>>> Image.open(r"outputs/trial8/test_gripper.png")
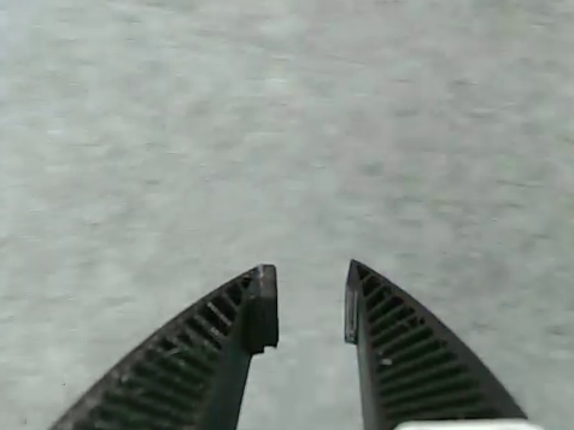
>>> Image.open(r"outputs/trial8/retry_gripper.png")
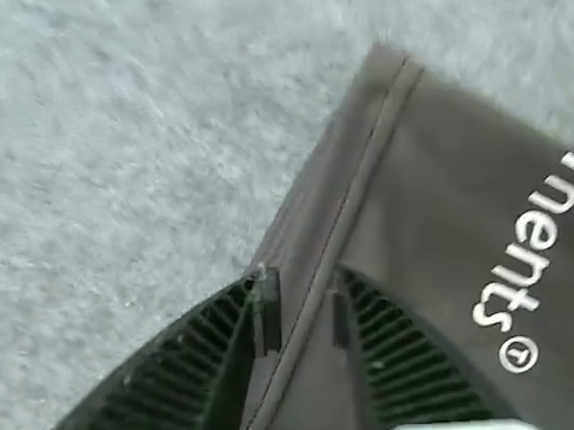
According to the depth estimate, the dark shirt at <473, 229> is 17.4 centimeters from the camera.
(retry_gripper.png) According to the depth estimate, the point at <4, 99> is 18.2 centimeters from the camera.
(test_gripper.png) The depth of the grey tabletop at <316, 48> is 27.8 centimeters.
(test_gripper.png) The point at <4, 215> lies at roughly 25.7 centimeters from the camera.
